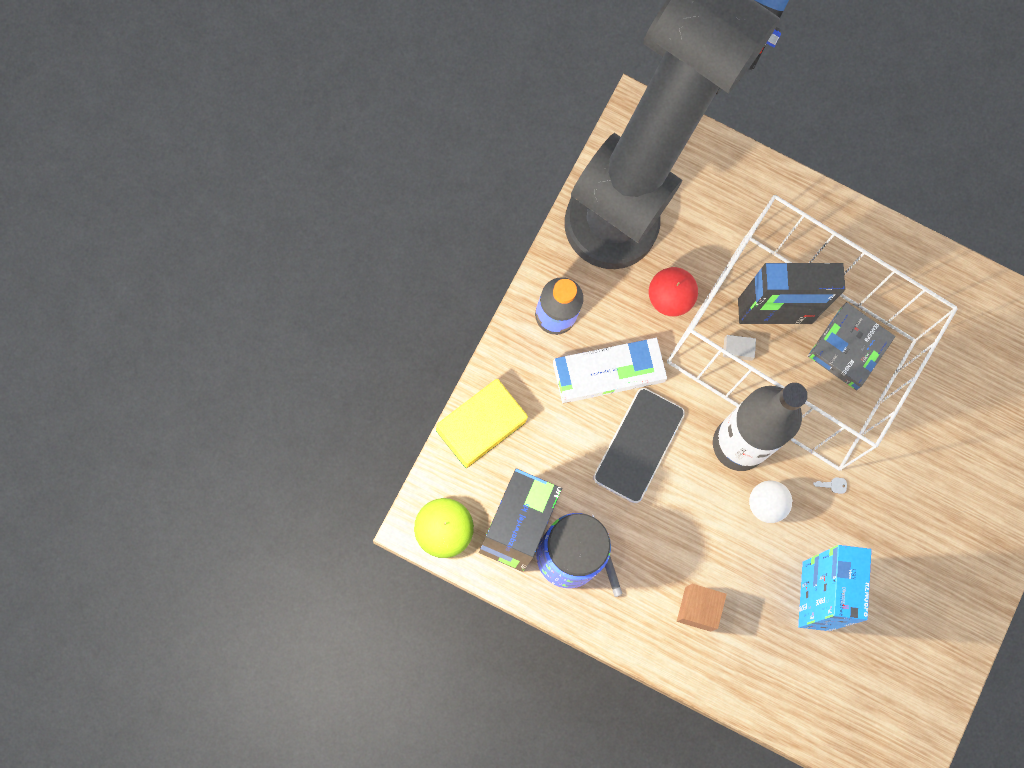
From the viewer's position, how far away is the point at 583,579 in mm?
2028

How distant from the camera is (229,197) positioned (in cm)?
293.3

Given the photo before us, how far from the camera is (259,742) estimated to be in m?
2.718

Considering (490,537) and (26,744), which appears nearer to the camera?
(490,537)

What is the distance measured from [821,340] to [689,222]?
9.77 inches

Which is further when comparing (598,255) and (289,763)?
(289,763)

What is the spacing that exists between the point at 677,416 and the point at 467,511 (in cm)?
32.2

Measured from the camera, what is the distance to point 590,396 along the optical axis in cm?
218.3

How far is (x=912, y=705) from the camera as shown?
2.132 metres

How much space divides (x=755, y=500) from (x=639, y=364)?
0.240 metres

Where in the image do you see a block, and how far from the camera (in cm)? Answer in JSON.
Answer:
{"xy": [701, 607], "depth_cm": 209.2}

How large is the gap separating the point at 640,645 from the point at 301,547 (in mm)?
865

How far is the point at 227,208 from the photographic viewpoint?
292.8 centimetres

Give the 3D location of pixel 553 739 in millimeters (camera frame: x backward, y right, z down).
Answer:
(-2757, 71, 609)

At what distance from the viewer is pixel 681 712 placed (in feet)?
9.137

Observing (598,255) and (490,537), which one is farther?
(598,255)

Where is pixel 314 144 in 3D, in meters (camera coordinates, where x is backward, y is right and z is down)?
(-2.969, -0.364, -0.441)

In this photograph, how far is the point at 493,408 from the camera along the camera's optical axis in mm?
2138
